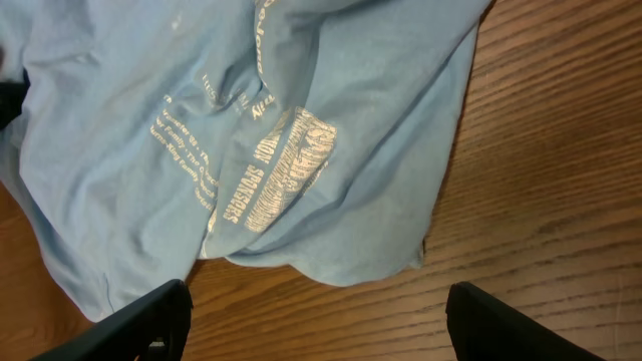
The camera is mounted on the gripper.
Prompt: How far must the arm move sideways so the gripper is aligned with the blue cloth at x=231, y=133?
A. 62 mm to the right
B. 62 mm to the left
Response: B.

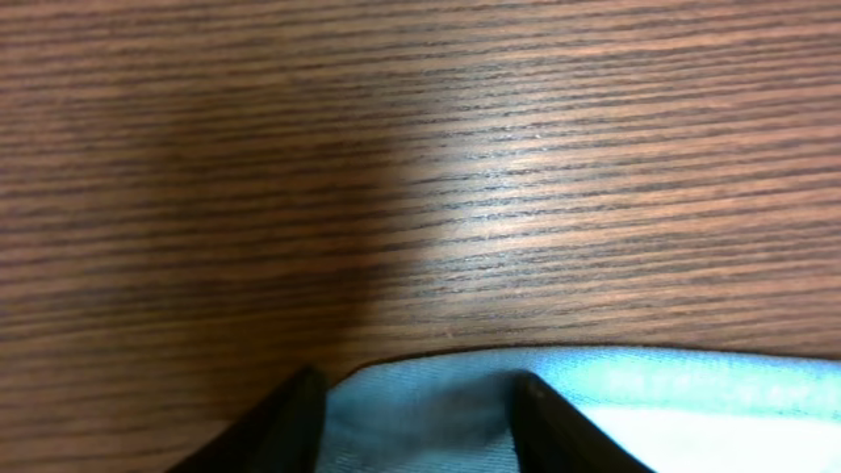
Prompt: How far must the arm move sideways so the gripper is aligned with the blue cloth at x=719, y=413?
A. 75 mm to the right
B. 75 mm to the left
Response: A.

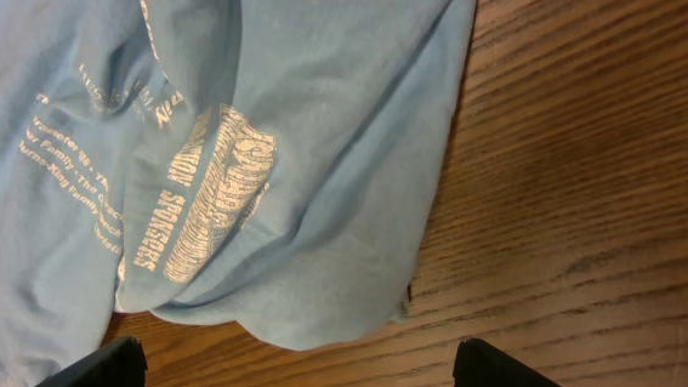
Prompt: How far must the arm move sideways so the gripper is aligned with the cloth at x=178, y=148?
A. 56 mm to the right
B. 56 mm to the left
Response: B.

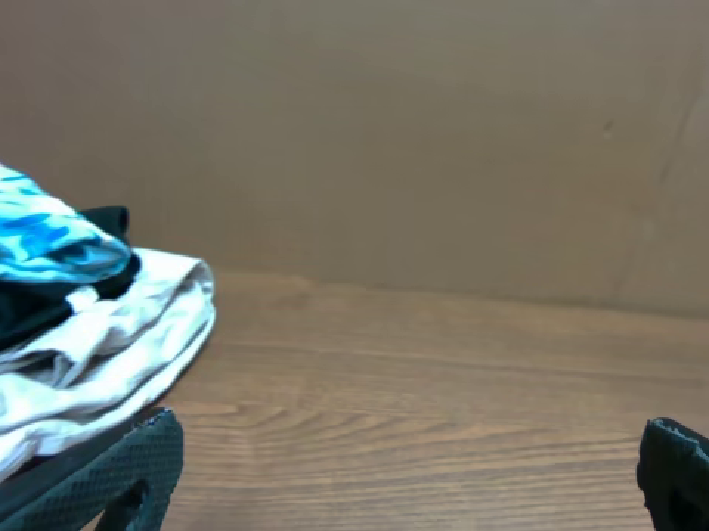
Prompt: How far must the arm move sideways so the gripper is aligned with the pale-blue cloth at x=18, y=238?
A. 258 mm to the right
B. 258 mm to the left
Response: B.

